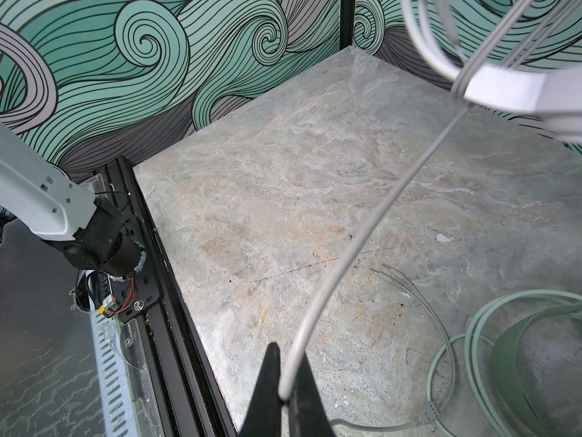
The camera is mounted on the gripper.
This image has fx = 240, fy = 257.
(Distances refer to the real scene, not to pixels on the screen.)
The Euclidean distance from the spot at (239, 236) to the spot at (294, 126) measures 300 millimetres.
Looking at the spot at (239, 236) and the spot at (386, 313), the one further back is the spot at (239, 236).
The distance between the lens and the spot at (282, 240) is 441 millimetres.
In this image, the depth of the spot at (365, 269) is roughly 397 millimetres.
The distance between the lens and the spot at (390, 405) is 307 millimetres.
